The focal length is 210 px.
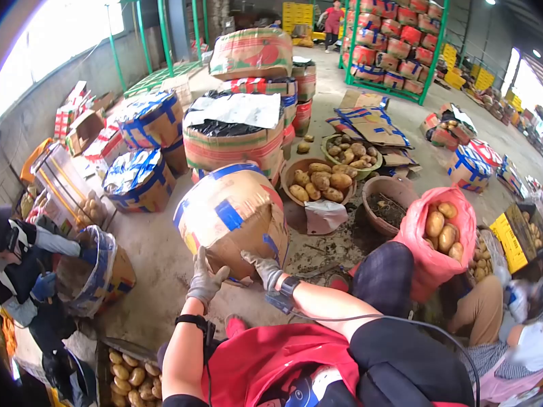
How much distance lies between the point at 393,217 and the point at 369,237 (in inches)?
7.47

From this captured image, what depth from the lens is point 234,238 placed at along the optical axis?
1.899 feet

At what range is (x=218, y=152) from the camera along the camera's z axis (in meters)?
0.814

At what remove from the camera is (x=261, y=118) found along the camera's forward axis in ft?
2.547

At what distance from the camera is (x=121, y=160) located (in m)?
1.160

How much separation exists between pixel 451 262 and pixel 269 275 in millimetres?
549

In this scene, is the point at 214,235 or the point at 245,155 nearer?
the point at 214,235

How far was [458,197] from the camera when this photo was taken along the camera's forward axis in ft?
1.797

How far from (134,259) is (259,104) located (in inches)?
42.09

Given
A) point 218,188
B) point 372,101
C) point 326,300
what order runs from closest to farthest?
point 326,300, point 218,188, point 372,101

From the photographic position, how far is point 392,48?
1.858 meters

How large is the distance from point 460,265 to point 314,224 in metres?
0.732

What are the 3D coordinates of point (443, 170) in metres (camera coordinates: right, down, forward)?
(1.532, -0.327, 1.390)

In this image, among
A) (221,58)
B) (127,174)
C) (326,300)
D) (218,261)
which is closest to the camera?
(326,300)

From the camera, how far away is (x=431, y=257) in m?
0.471

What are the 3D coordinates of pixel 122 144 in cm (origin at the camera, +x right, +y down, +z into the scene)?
(-124.6, -50.1, 136.0)

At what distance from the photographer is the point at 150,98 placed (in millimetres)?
1141

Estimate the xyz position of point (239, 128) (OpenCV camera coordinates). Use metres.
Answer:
(-0.123, -0.287, 0.755)

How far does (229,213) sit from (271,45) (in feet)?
2.997

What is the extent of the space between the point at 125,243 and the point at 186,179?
0.582 meters

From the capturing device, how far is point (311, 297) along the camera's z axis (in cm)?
43.7

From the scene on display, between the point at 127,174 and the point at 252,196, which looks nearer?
the point at 252,196

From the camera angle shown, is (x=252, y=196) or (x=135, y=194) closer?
(x=252, y=196)
